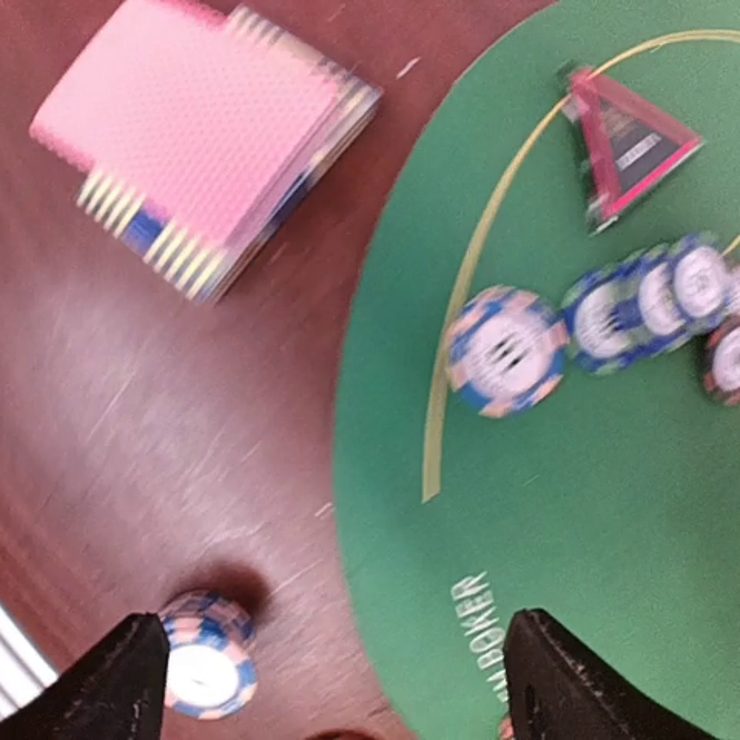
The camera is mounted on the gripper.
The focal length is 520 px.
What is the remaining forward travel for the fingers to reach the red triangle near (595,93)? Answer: Approx. 5.2 in.
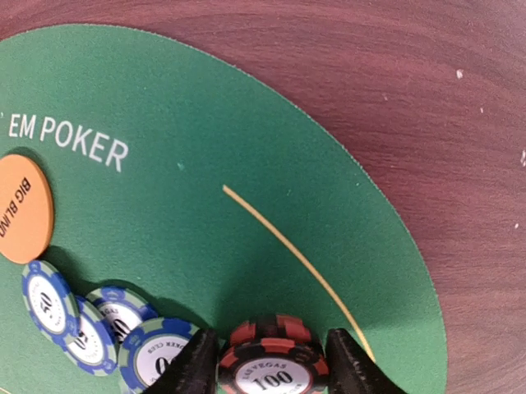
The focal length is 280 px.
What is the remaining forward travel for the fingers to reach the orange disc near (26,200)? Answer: Approx. 0.6 in.
